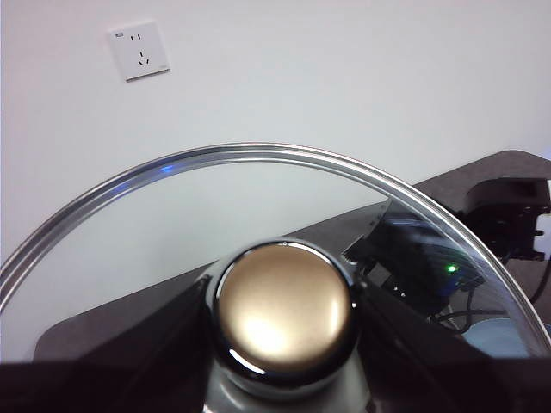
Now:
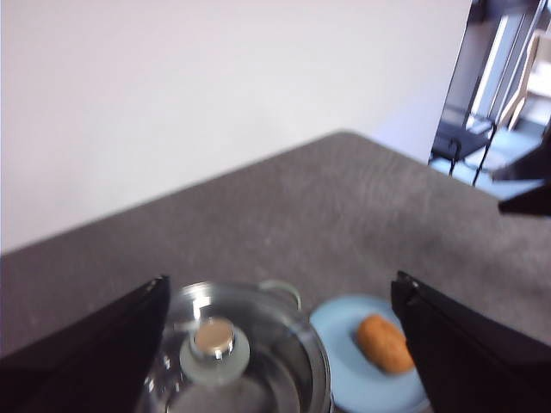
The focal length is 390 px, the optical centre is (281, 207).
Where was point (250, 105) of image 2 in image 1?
[408, 132]
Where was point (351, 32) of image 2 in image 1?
[515, 51]
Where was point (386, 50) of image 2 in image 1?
out of view
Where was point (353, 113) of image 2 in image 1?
[522, 129]
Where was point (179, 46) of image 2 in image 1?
[346, 90]
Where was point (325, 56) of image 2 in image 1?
[486, 78]
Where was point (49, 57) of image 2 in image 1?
[254, 113]
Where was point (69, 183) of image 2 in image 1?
[262, 205]
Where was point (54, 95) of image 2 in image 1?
[256, 139]
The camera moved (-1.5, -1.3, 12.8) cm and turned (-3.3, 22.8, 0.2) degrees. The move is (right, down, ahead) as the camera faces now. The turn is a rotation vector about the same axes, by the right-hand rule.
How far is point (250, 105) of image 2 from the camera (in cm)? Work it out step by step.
Same point in image 1: (408, 132)
Lens distortion: small
Without the rotation = (408, 132) rotated by (3.3, -22.8, -0.2) degrees = (249, 112)
Parallax in y = 112 - 105 = 7 px, too small to triangulate
Depth: about 97.5 cm
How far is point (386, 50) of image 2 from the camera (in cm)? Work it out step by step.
Same point in image 1: out of view, so can't triangulate
Depth: about 123.7 cm
